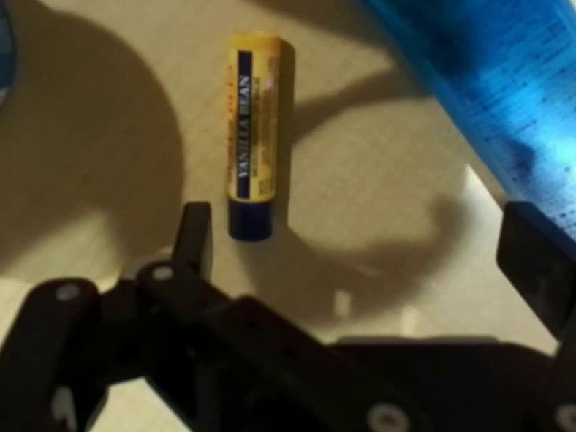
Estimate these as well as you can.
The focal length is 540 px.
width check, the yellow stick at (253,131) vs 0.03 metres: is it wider No
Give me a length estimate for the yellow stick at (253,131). About 0.07 metres
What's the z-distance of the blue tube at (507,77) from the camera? About 0.15 metres
